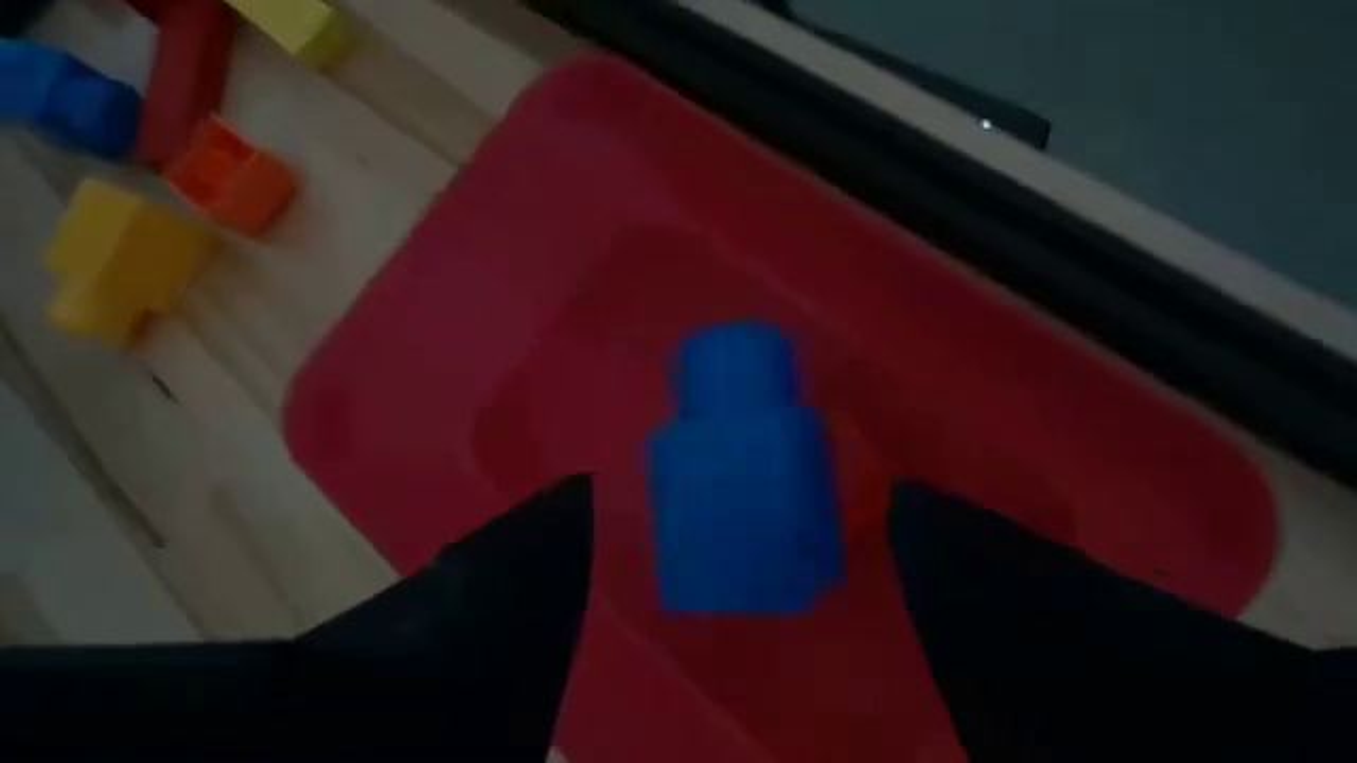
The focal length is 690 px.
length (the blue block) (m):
0.06
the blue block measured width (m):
0.04
